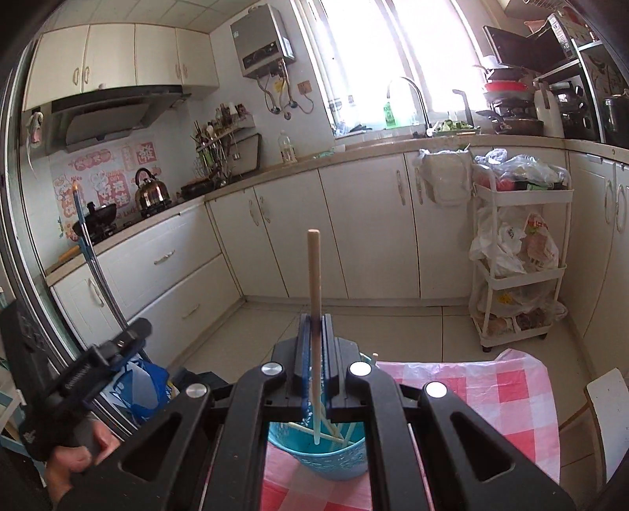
Question: closer one? the surface at (321, 93) / the glossy checked plastic tablecloth seen at (491, 397)
Answer in JSON.
Answer: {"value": "glossy checked plastic tablecloth seen at (491, 397)"}

Question: Measured from the camera, is the surface at (379, 140) farther than the surface at (326, 359)? Answer in JSON.
Answer: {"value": true}

Question: Find the depth of the surface at (414, 243). Measure in centimeters. Answer in JSON.
Answer: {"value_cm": 97}

Question: What is the direct line distance between the glossy checked plastic tablecloth seen at (491, 397) and the surface at (414, 243)? Measure in centimeters. Answer in JSON.
Answer: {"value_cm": 79}

Question: How far from the surface at (294, 297) is the surface at (224, 247)? Measure in centimeters. Answer in JSON.
Answer: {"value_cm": 54}

Question: how far between the surface at (326, 359) and the surface at (379, 140)
Measure in centimeters. Answer in JSON.
Answer: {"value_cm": 143}

Question: Roughly how far is the surface at (147, 146) from the surface at (321, 93) in the actual scene? Measure in centimeters. Answer in JSON.
Answer: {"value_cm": 133}

